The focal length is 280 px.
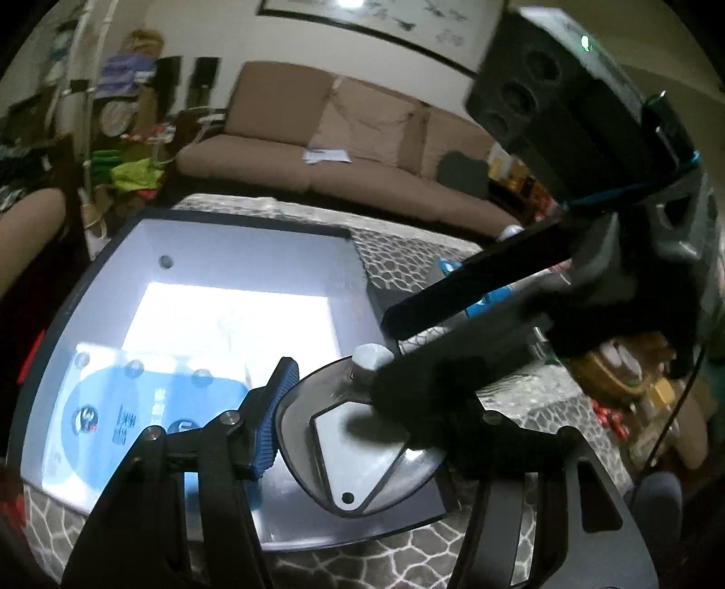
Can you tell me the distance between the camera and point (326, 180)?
1.13 m

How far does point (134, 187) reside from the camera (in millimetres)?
972

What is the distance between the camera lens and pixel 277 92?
50.68 inches

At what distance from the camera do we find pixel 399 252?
2.116 feet

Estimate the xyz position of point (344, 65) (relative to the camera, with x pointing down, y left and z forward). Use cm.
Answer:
(-149.1, 11.0, 140.2)

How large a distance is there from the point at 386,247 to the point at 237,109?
1.43 metres

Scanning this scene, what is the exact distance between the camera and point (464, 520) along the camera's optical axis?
20.4 centimetres

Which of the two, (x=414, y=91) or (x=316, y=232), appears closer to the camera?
(x=316, y=232)

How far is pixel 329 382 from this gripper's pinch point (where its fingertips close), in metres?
0.03

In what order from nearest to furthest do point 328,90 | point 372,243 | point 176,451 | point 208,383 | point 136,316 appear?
point 176,451, point 208,383, point 136,316, point 372,243, point 328,90

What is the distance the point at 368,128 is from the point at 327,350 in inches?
58.45

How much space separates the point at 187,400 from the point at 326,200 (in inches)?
44.43

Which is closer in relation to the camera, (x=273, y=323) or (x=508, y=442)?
(x=508, y=442)

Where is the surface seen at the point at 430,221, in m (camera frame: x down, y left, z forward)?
(-0.345, -0.339, 1.310)

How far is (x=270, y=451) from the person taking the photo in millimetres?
79

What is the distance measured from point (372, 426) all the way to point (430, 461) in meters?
0.02

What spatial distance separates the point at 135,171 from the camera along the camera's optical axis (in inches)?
36.60

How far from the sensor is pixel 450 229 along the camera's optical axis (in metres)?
1.37

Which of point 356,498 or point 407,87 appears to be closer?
point 356,498

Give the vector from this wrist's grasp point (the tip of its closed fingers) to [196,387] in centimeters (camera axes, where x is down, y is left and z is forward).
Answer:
(3.3, 11.6, 3.4)

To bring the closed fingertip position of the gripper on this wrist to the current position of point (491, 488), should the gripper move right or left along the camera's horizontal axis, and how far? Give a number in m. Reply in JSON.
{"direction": "right", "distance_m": 0.035}

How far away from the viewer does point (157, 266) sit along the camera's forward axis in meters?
0.32

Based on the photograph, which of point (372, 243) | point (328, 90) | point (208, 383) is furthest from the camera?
point (328, 90)

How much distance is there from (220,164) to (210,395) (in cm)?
113.4

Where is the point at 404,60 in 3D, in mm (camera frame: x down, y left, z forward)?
(-1607, -305, 1428)

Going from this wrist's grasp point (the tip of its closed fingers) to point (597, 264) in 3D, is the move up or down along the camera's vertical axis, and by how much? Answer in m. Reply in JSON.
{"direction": "up", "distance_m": 0.040}

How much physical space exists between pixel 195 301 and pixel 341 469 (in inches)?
13.55
